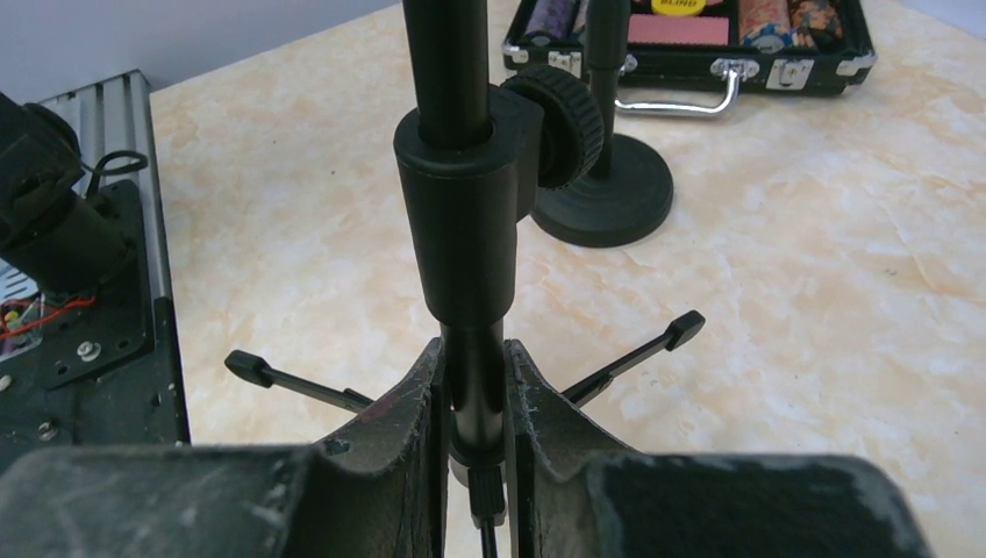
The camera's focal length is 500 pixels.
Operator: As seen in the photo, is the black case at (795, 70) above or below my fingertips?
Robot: above
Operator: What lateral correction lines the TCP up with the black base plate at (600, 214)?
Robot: 7.9 centimetres to the right
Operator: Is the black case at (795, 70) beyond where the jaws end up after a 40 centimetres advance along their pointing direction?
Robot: no
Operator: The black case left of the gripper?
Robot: no
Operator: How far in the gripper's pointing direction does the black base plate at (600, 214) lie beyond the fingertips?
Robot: 18.3 centimetres
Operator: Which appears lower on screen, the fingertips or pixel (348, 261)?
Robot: the fingertips
